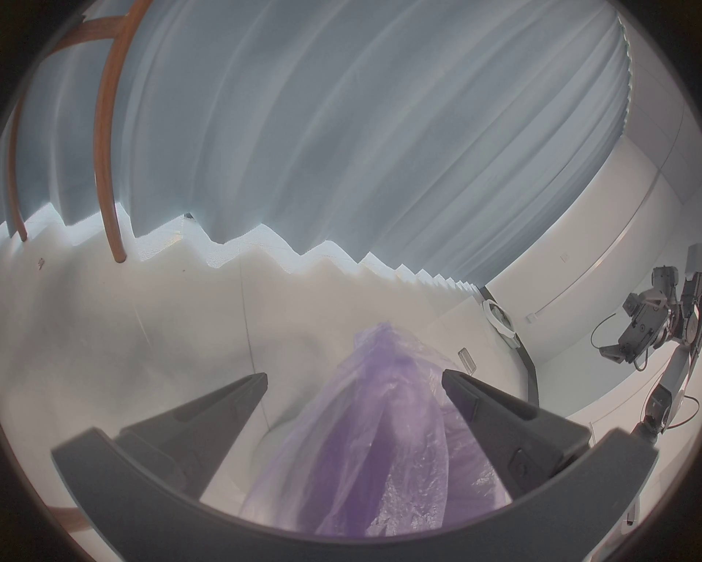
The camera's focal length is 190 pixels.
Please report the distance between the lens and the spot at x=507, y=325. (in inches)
Roughly 55.9 in.
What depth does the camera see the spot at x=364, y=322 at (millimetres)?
Its depth is about 534 mm.
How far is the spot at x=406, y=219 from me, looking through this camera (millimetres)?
Its depth is about 593 mm.
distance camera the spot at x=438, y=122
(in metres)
Roughly 0.370 m.
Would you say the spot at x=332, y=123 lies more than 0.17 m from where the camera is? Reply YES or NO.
YES
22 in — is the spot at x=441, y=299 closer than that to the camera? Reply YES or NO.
NO
